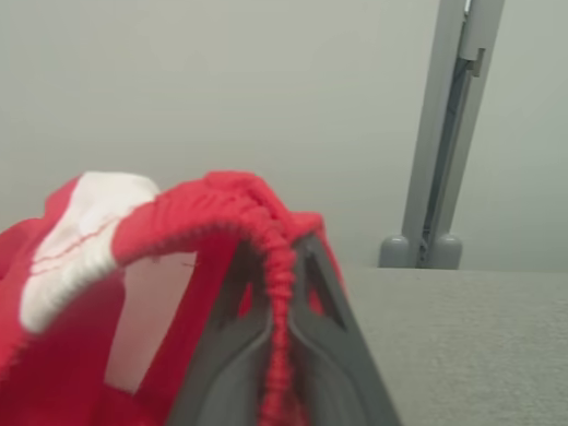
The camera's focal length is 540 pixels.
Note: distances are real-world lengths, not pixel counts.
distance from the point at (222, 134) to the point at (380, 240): 26.7 centimetres
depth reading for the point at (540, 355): 36.5 centimetres
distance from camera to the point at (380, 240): 75.4 centimetres
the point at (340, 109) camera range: 66.1 centimetres
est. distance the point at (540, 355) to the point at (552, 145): 40.7 centimetres
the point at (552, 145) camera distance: 68.4 centimetres
